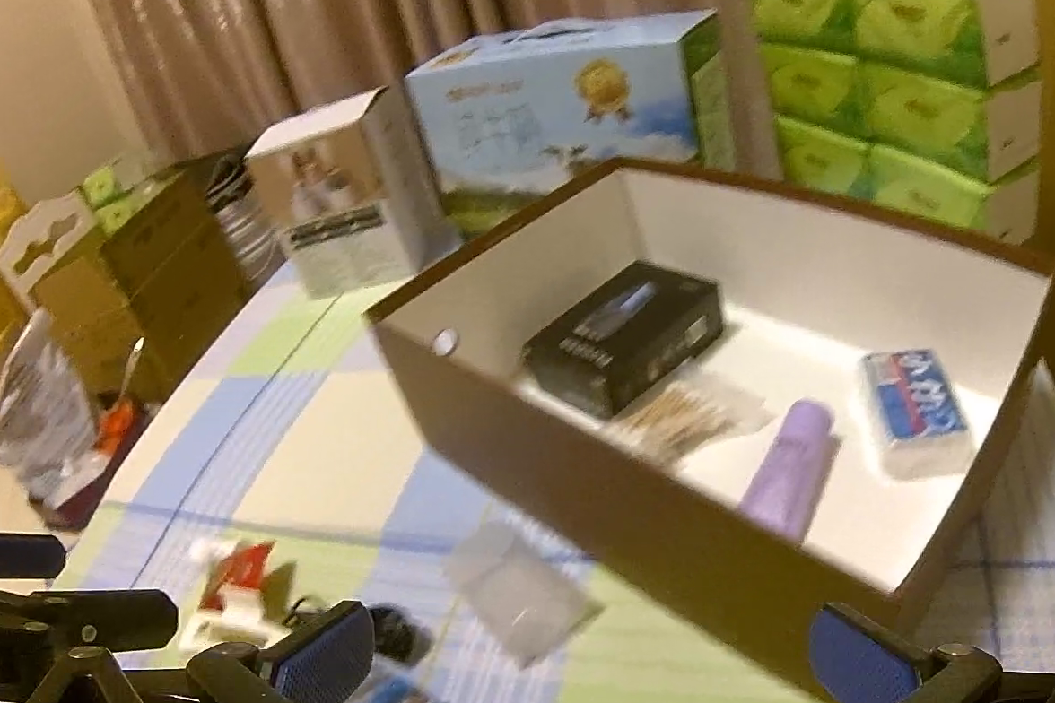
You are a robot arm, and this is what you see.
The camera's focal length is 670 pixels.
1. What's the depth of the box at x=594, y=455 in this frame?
Around 28.5 cm.
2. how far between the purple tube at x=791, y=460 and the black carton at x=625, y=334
Around 14.4 cm.
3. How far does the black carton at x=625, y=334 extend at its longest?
Around 14.0 cm.
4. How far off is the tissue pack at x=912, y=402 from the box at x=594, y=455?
Around 20.6 cm.
